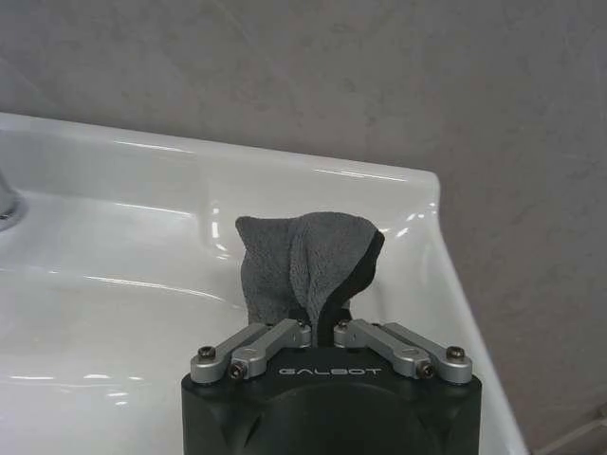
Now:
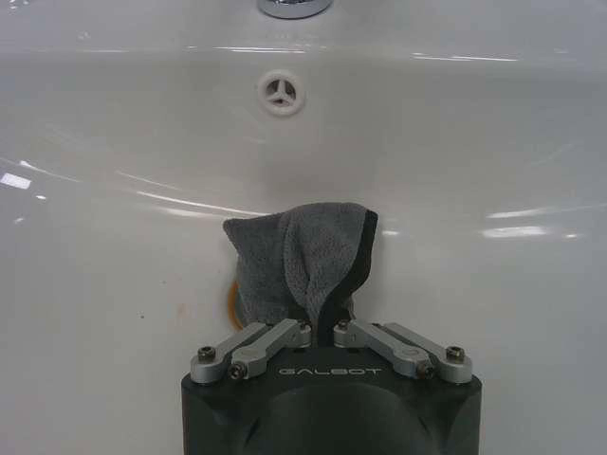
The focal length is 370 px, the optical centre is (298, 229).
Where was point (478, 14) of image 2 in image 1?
[115, 239]
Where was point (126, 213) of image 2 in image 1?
out of view
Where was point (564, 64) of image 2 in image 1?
[142, 285]
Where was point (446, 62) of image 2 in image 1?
[66, 279]
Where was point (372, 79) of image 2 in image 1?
[19, 285]
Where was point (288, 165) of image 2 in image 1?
out of view
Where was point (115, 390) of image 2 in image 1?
out of view
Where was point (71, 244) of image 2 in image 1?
out of view
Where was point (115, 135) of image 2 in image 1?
out of view
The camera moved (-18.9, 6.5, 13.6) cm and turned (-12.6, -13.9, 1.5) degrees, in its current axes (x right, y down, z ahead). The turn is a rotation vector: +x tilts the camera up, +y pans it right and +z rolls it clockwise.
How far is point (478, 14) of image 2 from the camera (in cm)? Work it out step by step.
In image 1: (115, 239)
Lens distortion: small
Corrected for the turn = (115, 239) rotated by (12.6, 13.9, -1.5) degrees = (214, 162)
Disparity in x = 214 - 478 = -264 px
Pixels from centre = 214 - 298 = -84 px
Depth = (focal length * move right - pixels from centre * move ahead) / disparity = (370 * (-18.9) - (-84) * 13.6) / (-264) = (-6993 - (-1142.4)) / (-264) = -5850.6 / (-264) = 22.2 cm
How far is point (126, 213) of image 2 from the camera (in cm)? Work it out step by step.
In image 1: out of view, so can't triangulate
Depth: about 27.8 cm
